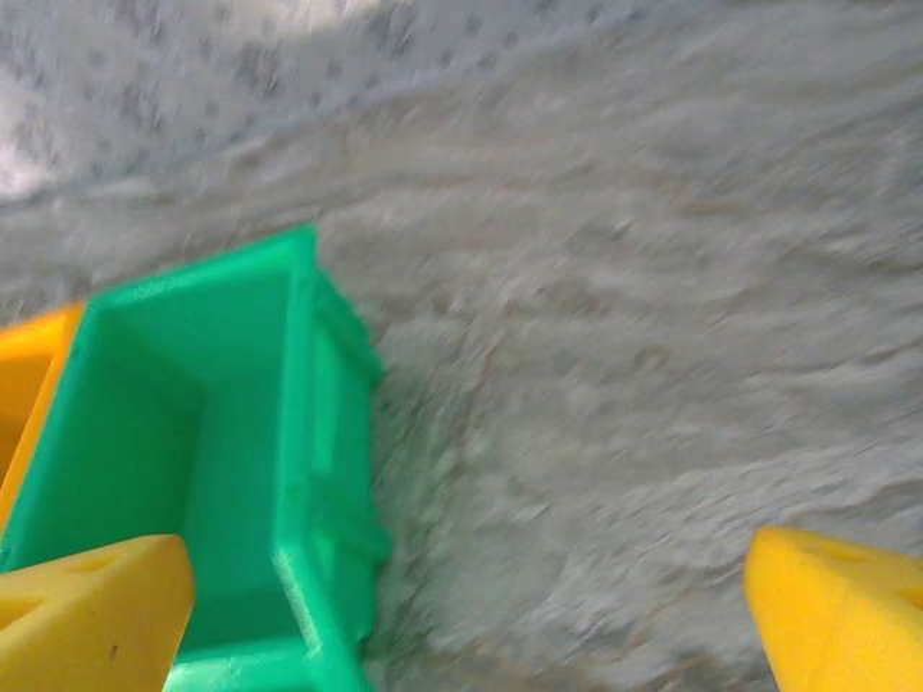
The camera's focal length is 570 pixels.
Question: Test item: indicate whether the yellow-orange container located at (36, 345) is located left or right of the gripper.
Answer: left

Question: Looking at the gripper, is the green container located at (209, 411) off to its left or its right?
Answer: left

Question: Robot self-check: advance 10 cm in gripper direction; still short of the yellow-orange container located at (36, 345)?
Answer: yep

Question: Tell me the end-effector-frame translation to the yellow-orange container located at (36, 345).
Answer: left 21.4 cm, down 4.6 cm, forward 18.4 cm

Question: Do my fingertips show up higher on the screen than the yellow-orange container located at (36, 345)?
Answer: nope

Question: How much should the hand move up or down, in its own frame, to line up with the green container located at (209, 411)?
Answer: down 9.1 cm

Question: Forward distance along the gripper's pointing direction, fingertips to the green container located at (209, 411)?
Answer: approximately 19.4 cm

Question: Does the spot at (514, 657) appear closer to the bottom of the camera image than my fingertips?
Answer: yep

